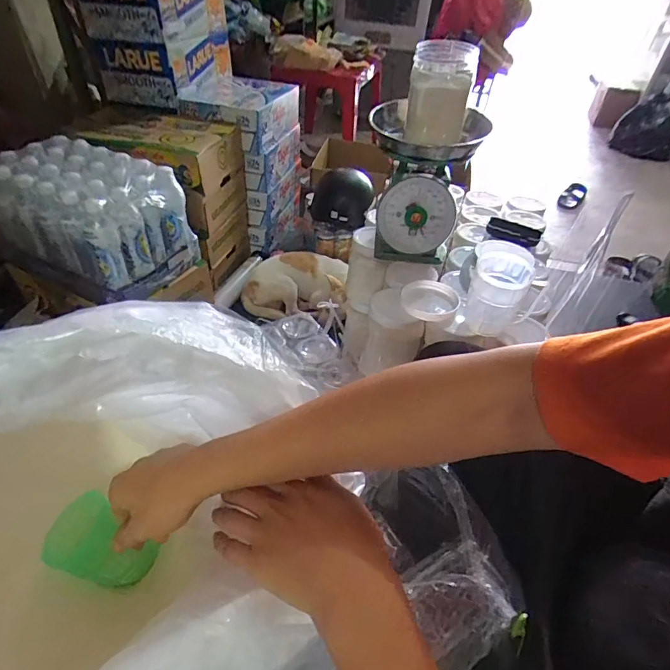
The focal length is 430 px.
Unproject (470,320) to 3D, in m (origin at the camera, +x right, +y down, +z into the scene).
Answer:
(0.207, -0.021, 0.659)

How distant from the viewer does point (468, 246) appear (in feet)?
2.863

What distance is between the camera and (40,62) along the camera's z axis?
4.822 feet

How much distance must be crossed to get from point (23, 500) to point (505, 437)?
484 mm

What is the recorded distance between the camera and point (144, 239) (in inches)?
36.91

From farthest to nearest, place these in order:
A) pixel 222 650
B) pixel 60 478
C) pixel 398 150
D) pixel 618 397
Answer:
pixel 398 150, pixel 60 478, pixel 222 650, pixel 618 397

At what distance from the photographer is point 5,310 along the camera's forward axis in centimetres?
126.9

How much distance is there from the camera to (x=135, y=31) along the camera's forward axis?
3.777ft

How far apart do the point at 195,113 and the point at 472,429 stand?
4.337 feet

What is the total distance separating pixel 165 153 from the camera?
41.76 inches

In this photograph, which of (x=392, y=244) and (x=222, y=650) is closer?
(x=222, y=650)

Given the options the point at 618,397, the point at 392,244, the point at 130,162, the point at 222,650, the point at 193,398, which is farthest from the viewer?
the point at 130,162

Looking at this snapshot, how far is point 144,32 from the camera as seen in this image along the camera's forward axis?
114.9 centimetres

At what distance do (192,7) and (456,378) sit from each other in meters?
1.426

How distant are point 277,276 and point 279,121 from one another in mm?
501

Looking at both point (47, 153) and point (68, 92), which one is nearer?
point (47, 153)

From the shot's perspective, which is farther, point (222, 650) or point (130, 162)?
point (130, 162)

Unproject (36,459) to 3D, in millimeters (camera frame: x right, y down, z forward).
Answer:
(-324, 136, 460)

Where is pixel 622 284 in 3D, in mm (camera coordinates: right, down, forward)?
(1114, -191, 1681)

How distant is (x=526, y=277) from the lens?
0.651m

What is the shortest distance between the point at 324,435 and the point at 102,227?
740 millimetres

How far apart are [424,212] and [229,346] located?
53.8 centimetres

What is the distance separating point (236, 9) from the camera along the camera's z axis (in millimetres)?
2194
